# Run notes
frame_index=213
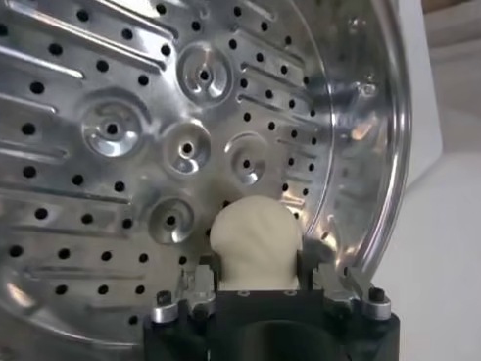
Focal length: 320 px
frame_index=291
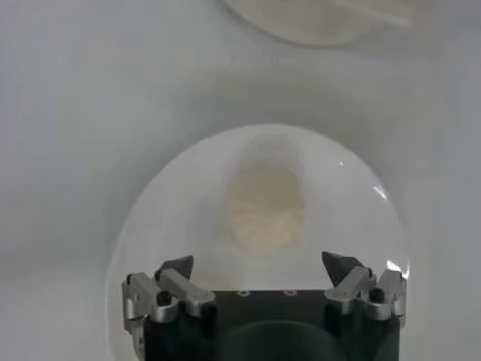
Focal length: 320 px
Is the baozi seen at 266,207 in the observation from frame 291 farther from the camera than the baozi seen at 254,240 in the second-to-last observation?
yes
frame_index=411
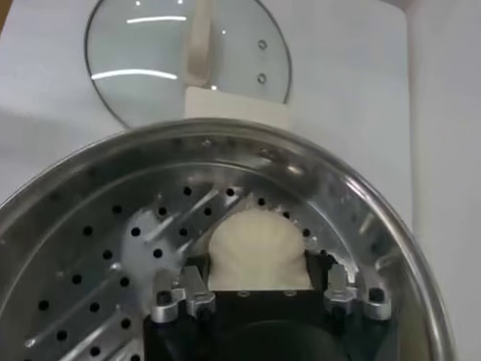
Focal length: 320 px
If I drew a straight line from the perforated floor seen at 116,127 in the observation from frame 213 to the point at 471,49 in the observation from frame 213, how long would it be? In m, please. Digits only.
1.385
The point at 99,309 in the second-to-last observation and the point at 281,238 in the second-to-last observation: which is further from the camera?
point at 281,238 in the second-to-last observation
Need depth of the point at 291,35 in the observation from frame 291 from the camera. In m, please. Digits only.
0.345
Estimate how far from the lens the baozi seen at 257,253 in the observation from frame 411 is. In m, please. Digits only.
0.221
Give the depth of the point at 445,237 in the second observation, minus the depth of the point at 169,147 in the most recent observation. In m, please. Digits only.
0.158
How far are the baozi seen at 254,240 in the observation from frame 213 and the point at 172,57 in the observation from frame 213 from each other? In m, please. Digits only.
0.134
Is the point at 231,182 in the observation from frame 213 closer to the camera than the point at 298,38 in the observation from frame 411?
yes
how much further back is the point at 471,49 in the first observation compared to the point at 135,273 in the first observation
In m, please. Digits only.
0.931
